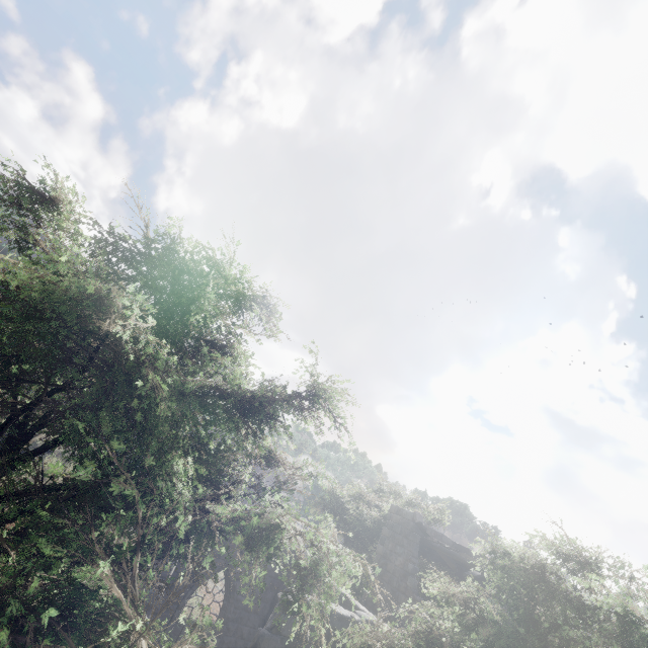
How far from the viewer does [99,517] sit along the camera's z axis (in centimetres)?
356

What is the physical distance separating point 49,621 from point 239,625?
14.6 m

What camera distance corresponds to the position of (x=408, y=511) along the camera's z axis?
663 inches

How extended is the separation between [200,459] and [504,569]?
17.6 ft

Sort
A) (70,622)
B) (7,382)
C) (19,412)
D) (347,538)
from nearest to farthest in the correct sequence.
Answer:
(70,622)
(7,382)
(19,412)
(347,538)

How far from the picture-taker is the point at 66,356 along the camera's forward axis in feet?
10.6

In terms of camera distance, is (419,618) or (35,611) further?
(419,618)

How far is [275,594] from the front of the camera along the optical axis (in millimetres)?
13211

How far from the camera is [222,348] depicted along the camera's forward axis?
501cm

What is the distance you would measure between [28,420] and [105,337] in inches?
111

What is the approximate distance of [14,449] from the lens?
4406 millimetres

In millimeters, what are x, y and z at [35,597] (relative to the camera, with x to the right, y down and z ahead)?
(-1635, 1554, 1839)

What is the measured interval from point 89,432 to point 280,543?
277 cm

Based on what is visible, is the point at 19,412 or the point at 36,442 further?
the point at 36,442

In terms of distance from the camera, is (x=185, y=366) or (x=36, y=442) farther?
(x=36, y=442)

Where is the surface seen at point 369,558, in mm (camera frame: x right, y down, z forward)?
(2892, 15045, 20797)

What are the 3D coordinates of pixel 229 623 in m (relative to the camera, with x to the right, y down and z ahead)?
(-3.55, 11.22, 12.15)

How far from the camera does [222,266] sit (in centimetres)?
455

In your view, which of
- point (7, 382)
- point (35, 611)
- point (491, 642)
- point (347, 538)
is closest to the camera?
point (35, 611)

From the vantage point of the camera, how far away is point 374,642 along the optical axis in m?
5.84

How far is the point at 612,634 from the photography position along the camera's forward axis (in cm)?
461

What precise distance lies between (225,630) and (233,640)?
1.81 feet

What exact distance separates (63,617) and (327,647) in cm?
322
